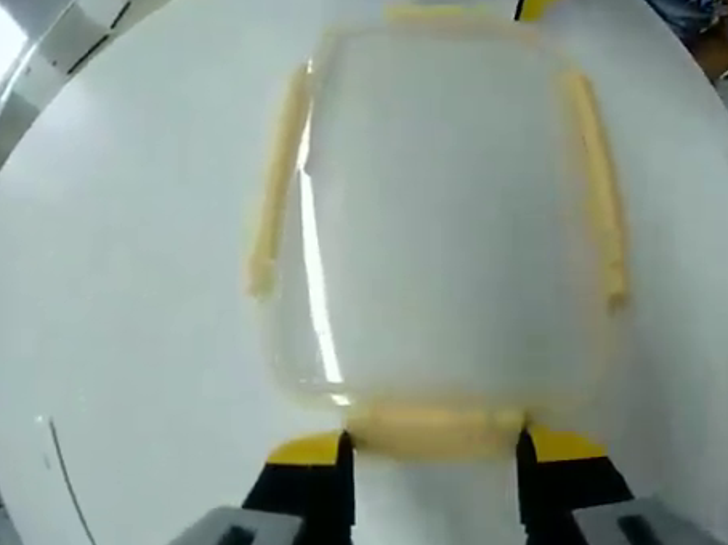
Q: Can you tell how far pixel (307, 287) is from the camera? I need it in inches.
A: 5.3
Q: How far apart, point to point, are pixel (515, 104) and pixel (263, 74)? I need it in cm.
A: 14.2
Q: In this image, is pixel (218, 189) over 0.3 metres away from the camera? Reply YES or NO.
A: NO
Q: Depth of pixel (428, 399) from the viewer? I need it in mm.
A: 116
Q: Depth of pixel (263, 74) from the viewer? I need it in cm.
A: 17.0
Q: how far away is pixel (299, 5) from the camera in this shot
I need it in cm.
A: 18.4
